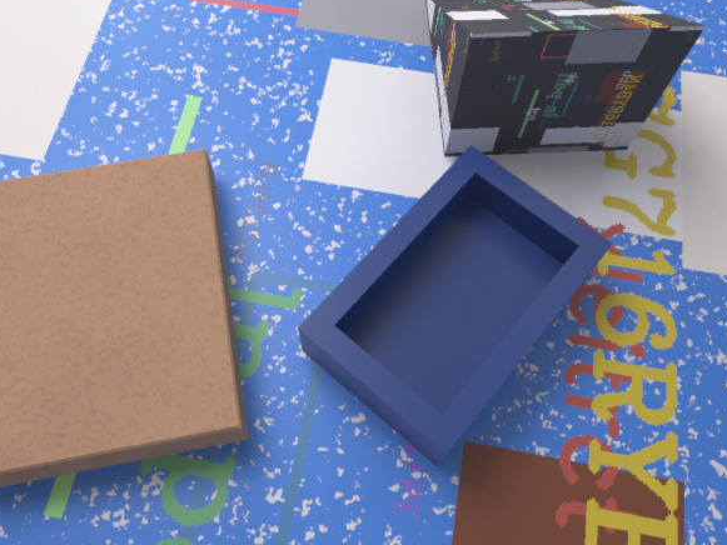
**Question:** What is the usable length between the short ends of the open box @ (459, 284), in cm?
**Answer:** 7.7 cm

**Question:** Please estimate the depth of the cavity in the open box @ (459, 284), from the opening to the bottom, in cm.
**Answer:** 1.8 cm

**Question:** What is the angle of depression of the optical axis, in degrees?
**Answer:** 67 degrees

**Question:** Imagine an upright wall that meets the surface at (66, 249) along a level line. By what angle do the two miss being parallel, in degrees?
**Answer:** 90 degrees

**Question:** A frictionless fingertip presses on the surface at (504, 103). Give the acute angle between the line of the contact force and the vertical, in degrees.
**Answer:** 90 degrees

